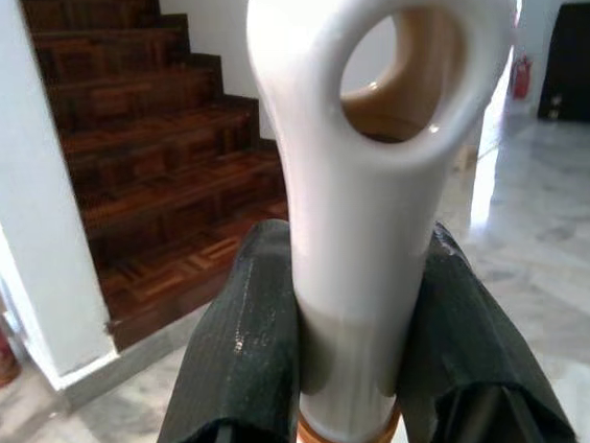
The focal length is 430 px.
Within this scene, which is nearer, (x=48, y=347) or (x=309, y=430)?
(x=309, y=430)

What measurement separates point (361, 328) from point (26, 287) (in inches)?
42.36

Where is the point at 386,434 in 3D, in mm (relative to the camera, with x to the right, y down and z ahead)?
(20, 47, 94)

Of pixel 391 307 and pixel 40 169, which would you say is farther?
pixel 40 169

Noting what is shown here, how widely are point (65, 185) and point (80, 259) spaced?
7.08 inches

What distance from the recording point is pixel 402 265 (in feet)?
0.20

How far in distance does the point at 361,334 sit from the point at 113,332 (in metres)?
1.20

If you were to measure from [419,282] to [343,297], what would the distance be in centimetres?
1.2

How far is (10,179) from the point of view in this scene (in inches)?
34.77

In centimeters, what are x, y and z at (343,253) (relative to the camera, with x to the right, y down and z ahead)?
(0.7, 0.4, 6.0)

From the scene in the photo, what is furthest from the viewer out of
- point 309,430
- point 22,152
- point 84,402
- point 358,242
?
point 84,402

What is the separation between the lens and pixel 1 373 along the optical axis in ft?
3.89

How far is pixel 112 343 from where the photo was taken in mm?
1141

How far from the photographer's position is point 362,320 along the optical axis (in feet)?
0.21

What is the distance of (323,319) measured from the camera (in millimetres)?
66

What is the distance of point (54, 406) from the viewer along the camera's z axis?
1.13 meters

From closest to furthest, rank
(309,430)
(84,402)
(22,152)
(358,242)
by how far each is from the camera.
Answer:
(358,242)
(309,430)
(22,152)
(84,402)

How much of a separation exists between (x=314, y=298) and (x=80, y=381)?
122.2cm

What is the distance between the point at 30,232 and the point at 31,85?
304mm

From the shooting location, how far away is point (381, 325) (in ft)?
0.21

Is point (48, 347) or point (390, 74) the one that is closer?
point (390, 74)

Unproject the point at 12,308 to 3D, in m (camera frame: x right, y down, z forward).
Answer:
(-0.765, 0.236, 1.192)

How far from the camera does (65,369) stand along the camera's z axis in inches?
42.34
